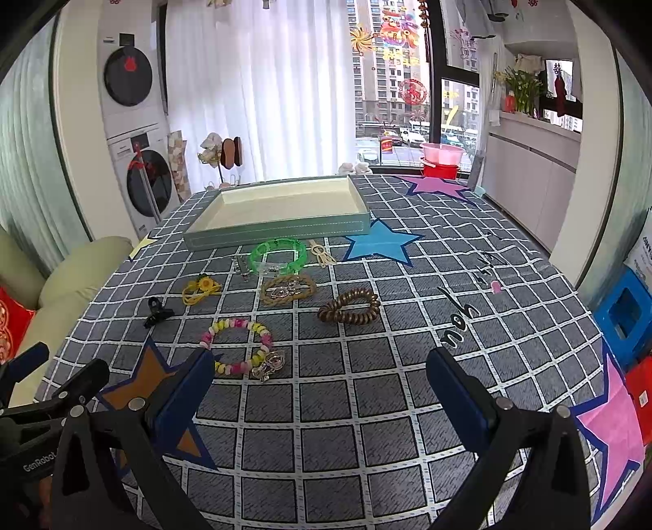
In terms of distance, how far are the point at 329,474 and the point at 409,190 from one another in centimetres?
54.0

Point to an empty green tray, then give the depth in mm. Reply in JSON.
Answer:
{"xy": [280, 231], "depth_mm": 352}

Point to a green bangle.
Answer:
(278, 256)

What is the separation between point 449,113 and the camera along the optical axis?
5.362 feet

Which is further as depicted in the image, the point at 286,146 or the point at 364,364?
the point at 286,146

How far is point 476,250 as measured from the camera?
1.022ft

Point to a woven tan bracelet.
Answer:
[289,290]

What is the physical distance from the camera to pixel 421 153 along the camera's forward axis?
1934 millimetres

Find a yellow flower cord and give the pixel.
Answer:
[200,288]

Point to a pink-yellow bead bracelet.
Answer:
(241,347)

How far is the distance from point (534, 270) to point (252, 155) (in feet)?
6.679

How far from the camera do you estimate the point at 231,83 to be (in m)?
1.446

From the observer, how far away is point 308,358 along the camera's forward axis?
0.205m

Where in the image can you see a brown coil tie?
[350,306]

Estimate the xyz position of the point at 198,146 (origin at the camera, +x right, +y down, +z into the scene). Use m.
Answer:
(-1.042, -1.141, 1.768)

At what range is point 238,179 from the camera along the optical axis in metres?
1.952

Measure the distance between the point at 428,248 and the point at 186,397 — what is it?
334 mm

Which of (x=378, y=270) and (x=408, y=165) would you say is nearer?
(x=378, y=270)

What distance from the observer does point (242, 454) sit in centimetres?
13.9

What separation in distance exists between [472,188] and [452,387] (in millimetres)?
2308

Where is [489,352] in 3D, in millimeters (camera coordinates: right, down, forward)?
(157, 69, 186)

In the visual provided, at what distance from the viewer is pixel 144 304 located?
0.888ft

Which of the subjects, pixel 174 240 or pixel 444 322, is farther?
pixel 174 240
